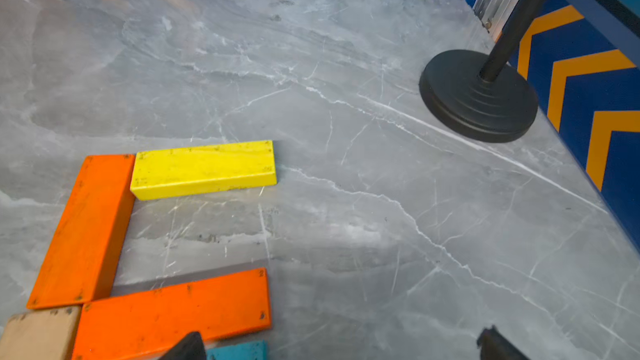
How much is the width of the yellow block located at (230, 166)? Tell me briefly.
The yellow block located at (230, 166): about 0.032 metres.
From where this photo was taken, how far away is the yellow block located at (230, 166)? Tell me briefly.
About 0.192 metres.
